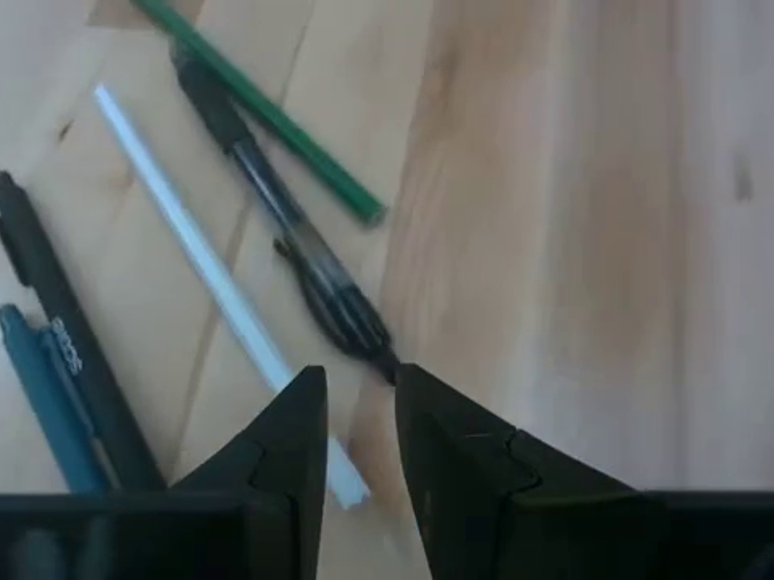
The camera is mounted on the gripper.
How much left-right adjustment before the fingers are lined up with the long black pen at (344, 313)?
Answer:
Left: 0.002 m.
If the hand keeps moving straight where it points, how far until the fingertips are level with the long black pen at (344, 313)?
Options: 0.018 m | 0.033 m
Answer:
0.033 m
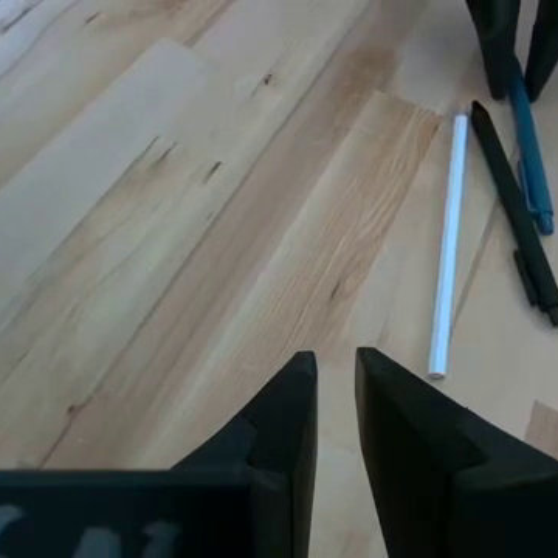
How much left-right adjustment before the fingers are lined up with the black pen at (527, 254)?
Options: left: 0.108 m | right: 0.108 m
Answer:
right: 0.108 m
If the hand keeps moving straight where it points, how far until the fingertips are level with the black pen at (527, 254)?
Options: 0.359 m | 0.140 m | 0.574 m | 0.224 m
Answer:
0.140 m
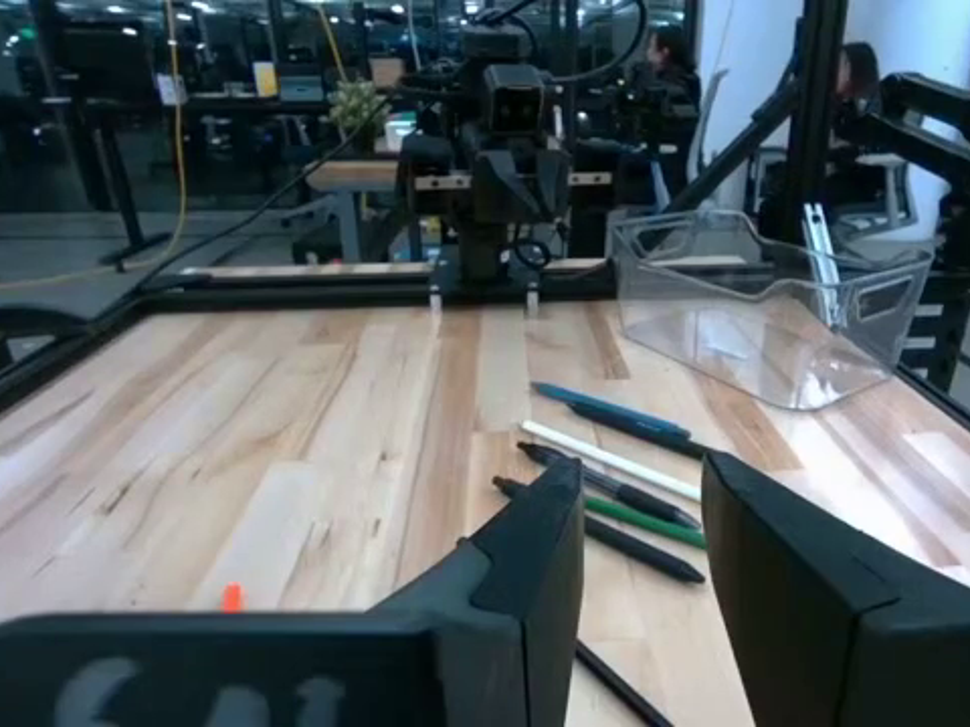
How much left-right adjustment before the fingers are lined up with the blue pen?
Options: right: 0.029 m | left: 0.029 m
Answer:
left: 0.029 m
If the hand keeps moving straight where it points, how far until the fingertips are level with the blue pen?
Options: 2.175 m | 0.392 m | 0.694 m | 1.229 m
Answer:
0.392 m
